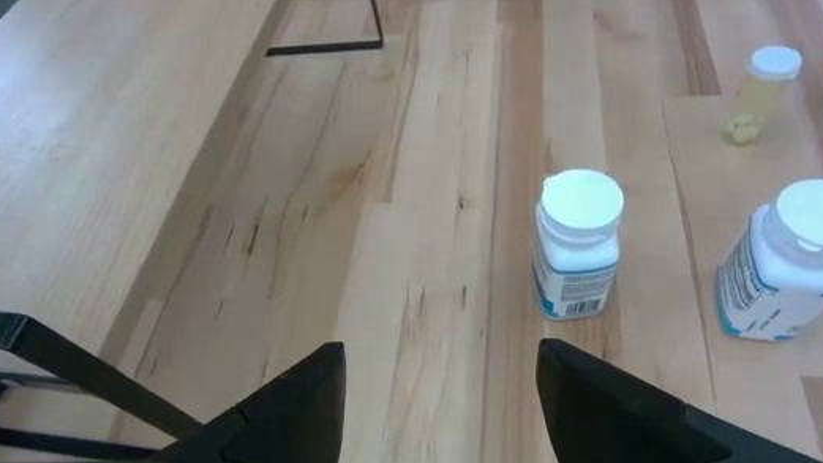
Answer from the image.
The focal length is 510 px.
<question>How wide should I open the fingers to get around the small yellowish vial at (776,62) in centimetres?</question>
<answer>~2.4 centimeters.</answer>
